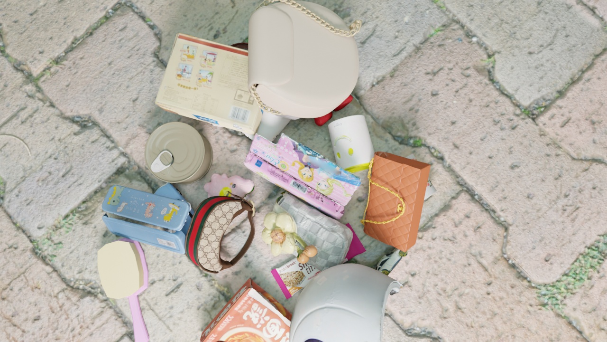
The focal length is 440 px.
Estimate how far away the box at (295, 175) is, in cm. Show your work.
Edge pixels: (251, 143), (350, 199)
Actual size ≈ 22.7 cm
Apparent size = √((350 - 251)² + (199 - 143)²) = 114 px
Depth = focal length × actual size / apparent size = 440 × 22.7 / 114 = 87.6 cm
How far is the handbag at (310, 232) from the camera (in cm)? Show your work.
Edge pixels: (270, 211), (347, 253)
Actual size ≈ 17.2 cm
Apparent size = √((347 - 270)² + (253 - 211)²) = 88 px
Depth = focal length × actual size / apparent size = 440 × 17.2 / 88 = 86.0 cm
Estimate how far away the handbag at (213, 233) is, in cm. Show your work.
Edge pixels: (216, 196), (216, 273)
Actual size ≈ 15.8 cm
Apparent size = 273 - 196 = 77 px
Depth = focal length × actual size / apparent size = 440 × 15.8 / 77 = 90.3 cm
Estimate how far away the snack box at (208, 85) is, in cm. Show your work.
Edge pixels: (160, 84), (261, 115)
Actual size ≈ 21.3 cm
Apparent size = √((261 - 160)² + (115 - 84)²) = 106 px
Depth = focal length × actual size / apparent size = 440 × 21.3 / 106 = 88.4 cm
